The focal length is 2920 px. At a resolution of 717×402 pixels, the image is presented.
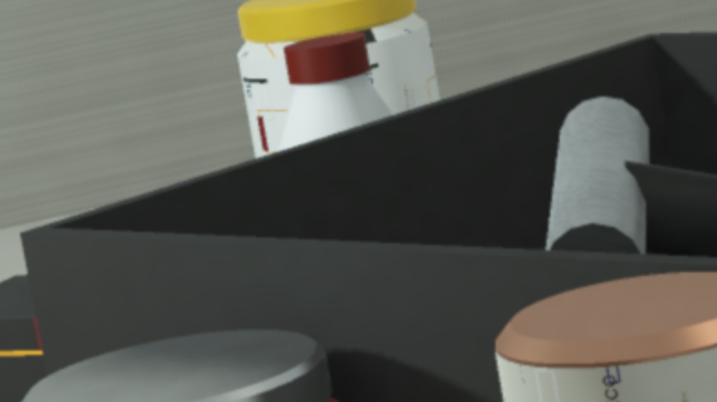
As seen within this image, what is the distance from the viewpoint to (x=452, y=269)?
764mm

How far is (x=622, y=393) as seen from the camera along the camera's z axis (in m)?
0.632

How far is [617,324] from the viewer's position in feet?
2.122

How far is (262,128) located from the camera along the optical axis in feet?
3.974

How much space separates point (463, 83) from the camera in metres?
1.707

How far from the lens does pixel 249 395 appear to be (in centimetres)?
74.2

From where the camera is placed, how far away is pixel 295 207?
38.21 inches
